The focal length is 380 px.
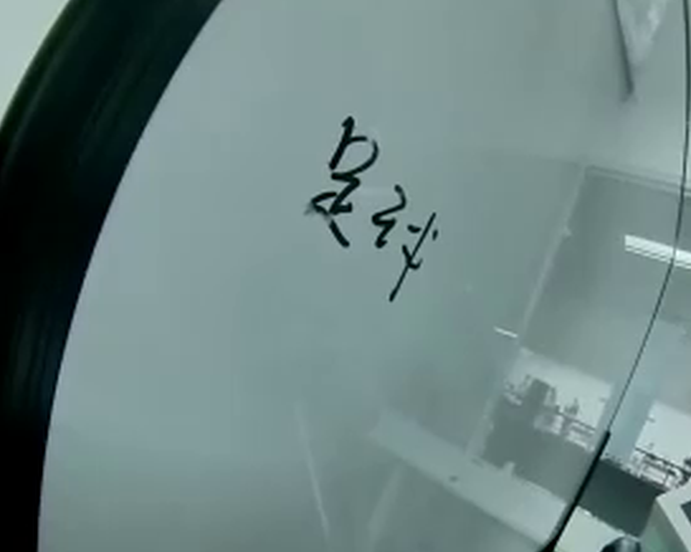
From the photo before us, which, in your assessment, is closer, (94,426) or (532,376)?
(94,426)

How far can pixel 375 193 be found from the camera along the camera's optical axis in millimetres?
100

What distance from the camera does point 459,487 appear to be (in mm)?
188

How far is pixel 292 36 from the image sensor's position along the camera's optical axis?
7.6 cm

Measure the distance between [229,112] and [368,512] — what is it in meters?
0.14

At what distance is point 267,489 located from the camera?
0.09 m

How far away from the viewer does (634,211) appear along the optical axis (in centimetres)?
33.2

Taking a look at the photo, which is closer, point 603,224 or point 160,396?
point 160,396

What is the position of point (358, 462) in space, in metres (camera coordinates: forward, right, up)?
(0.118, 0.003, -0.062)

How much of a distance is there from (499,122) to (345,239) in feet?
0.26

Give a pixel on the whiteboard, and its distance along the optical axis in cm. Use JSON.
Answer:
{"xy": [350, 31], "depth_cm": 8.4}

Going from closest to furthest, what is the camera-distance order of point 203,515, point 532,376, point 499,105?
1. point 203,515
2. point 499,105
3. point 532,376

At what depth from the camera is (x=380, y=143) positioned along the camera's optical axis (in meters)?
0.10

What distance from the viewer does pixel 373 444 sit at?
0.12m

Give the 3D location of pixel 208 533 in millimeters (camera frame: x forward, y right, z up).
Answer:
(82, -37, -63)

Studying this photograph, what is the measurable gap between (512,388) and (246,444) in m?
0.17

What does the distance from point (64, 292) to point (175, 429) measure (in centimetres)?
3.5

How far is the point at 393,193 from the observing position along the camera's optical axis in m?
0.10
